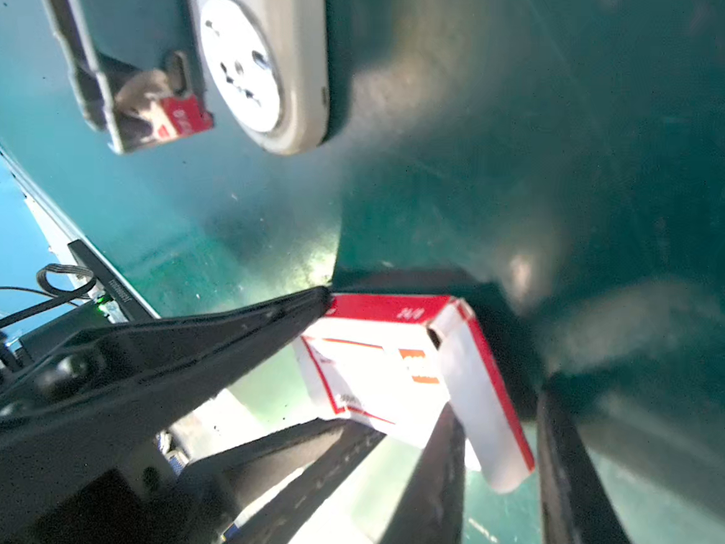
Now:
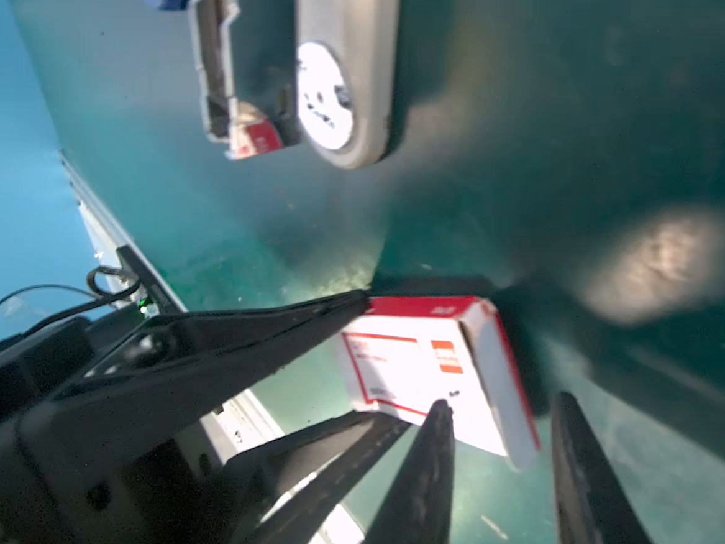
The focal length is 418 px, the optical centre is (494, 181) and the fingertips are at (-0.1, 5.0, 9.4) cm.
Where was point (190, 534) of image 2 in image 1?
out of view
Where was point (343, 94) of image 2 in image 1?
[264, 63]
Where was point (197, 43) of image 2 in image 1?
[46, 1]
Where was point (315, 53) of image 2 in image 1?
[224, 12]
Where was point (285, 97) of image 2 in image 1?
[182, 70]
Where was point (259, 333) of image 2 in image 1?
[201, 346]
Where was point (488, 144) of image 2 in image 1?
[449, 119]
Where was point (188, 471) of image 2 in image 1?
[129, 492]
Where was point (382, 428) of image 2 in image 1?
[352, 439]
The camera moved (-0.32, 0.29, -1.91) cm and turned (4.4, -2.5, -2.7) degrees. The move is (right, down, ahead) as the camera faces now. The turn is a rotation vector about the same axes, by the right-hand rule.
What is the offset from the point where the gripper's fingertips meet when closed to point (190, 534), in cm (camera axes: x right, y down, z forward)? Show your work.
Match in image 1: out of view, so can't triangulate
Depth ≈ 12.1 cm
Right of the camera ≈ -8.8 cm
Down from the camera ≈ 9.6 cm
From the fingertips = (right, down, depth) - fingertips = (-8.8, 9.6, 12.1) - (-0.1, 5.0, 9.4) = (-8.7, 4.6, 2.7) cm
Would the fingertips close on that exact spot? no
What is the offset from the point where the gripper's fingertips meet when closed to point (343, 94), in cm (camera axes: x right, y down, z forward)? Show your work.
Match in image 1: (264, 63)
Lens distortion: small
Without the rotation = (264, 63) rotated by (-4.4, 2.5, 2.7) degrees = (296, 89)
Shift in x = 296 - 343 = -47 px
Pixels from centre = 296 - 494 = -198 px
Depth = (focal length · move right - pixels from centre · move ahead) / shift = (418 · (-0.32) - (-198) · (-1.91)) / (-47) = (-133.76 - 378.18) / (-47) = -511.94 / (-47) = 10.9 cm
Right of the camera ≈ -4.0 cm
Down from the camera ≈ -2.1 cm
From the fingertips = (right, down, depth) - fingertips = (-4.0, -2.1, 10.9) - (-0.1, 5.0, 9.4) = (-3.9, -7.1, 1.5) cm
Would the fingertips close on that exact spot? no
